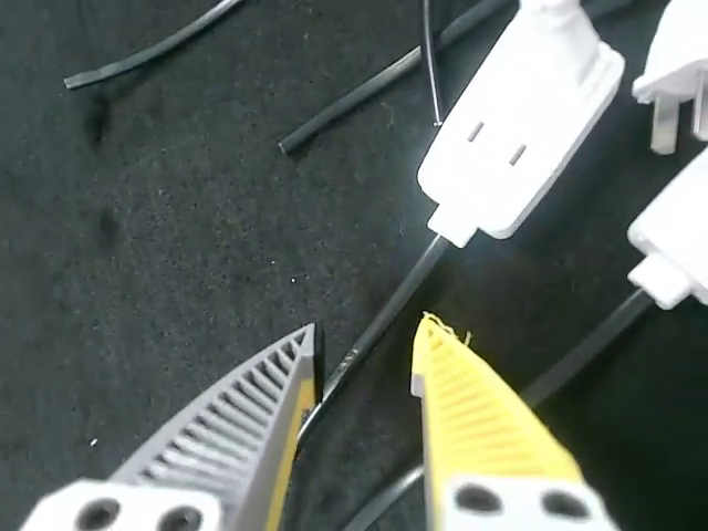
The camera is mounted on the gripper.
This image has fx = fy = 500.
Please verify whether the lens is less than 10 cm from pixel (44,461). True or false?
=> false
If I'm looking through this camera, how far away is pixel (408,272)? A rough figure will do.
=> 15 cm
From where the camera is, is pixel (602,61) the more distant one compared to pixel (37,181)? True or false?
=> false
How far does the camera sit from pixel (259,381)? A rough figure will do.
=> 11 cm
